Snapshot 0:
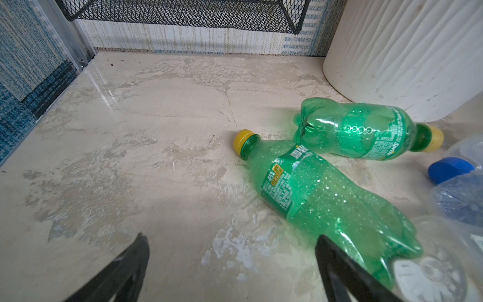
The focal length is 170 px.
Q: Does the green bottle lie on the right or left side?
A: right
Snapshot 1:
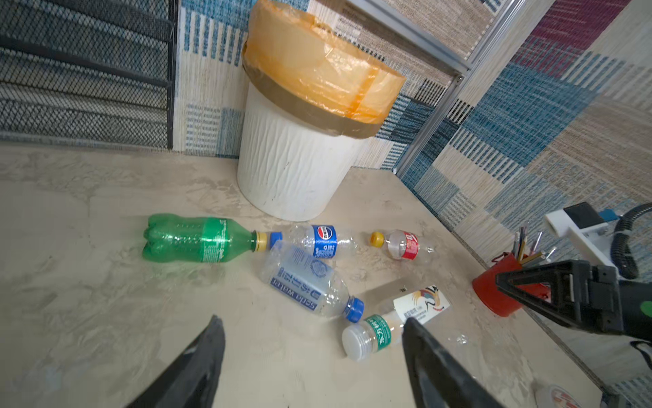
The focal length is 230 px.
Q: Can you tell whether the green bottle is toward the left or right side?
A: left
